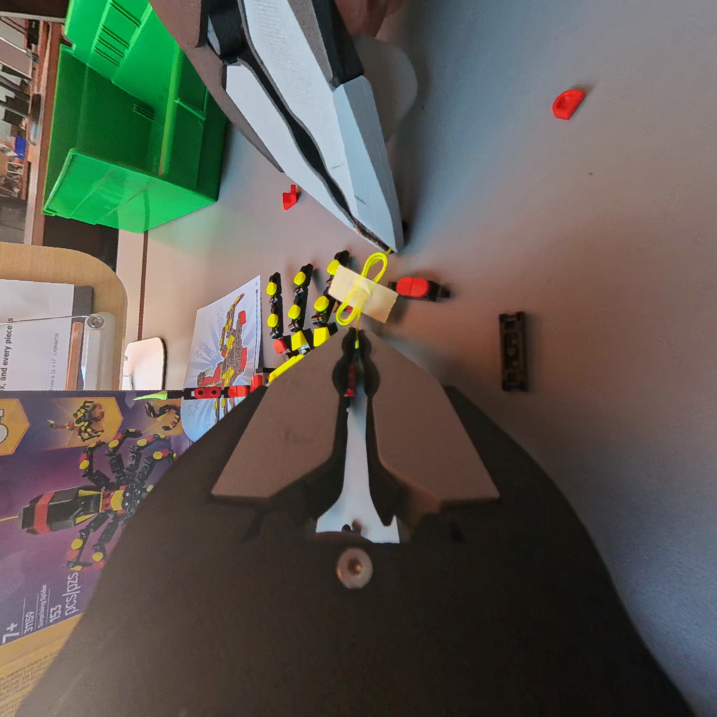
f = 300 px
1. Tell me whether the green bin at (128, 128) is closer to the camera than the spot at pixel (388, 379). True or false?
False.
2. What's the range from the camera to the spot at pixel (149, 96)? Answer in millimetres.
426
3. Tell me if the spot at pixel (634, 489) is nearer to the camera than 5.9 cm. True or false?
False.
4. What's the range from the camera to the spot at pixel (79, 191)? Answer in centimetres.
29.2
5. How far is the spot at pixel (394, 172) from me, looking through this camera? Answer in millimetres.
157
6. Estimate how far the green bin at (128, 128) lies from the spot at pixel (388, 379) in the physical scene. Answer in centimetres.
58.4
